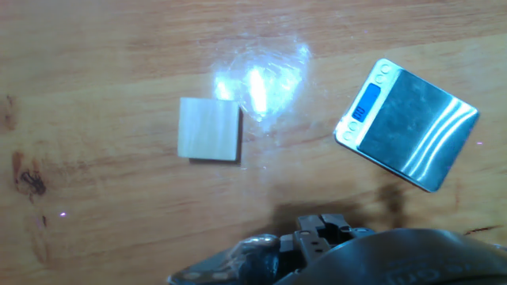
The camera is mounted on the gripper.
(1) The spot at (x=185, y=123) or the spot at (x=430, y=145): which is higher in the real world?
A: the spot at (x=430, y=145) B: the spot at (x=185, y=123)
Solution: B: the spot at (x=185, y=123)
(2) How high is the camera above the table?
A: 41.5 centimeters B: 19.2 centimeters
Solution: A: 41.5 centimeters
